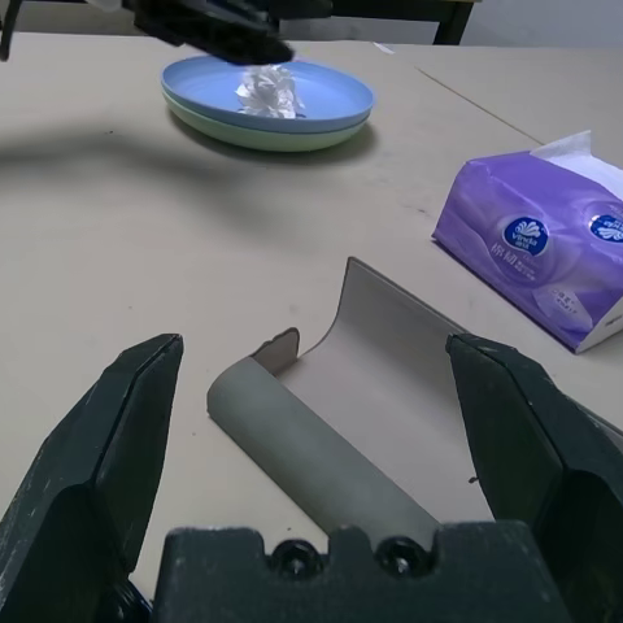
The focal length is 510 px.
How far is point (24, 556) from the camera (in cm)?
6.5
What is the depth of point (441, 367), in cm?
22.3
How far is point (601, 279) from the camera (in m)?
0.259
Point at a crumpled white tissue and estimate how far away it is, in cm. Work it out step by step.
Pixel: (269, 88)
Edge pixels: (236, 92), (295, 92)
Span in pixels = 295 - 236 = 59 px
Real span ~ 4.9 cm
Depth = focal length * real span / span in pixels = 510 * 4.9 / 59 = 42.4 cm
